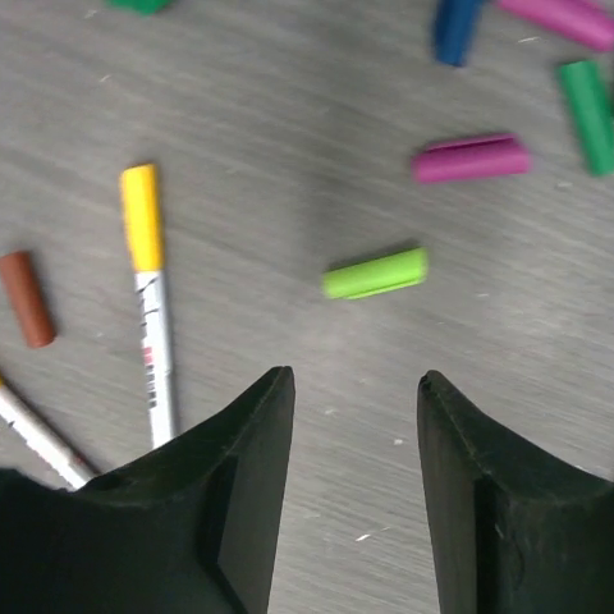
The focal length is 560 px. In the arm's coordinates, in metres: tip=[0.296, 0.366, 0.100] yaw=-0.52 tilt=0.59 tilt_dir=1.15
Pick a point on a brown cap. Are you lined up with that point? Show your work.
Brown cap: pixel (13, 265)
Spot straight below the gripper: (368, 299)
Gap right in the picture ~ -0.146 m
Gap up in the picture ~ 0.016 m
Picture right, in the arm's axes = (cos(yaw), sin(yaw)) = (cos(-0.52), sin(-0.52)) = (0.868, -0.497)
Picture up, in the arm's axes = (-sin(yaw), cos(yaw)) = (0.497, 0.868)
Move = gap right * picture right + gap up * picture up = -0.146 * (0.868, -0.497) + 0.016 * (0.497, 0.868) = (-0.119, 0.086) m
Goal = tip + move = (0.296, 0.366) + (-0.119, 0.086) = (0.177, 0.452) m
Length of the move = sqrt((-0.119)**2 + 0.086**2) = 0.147 m
Lined up (within 0.02 m)? 0.147 >= 0.02, so no
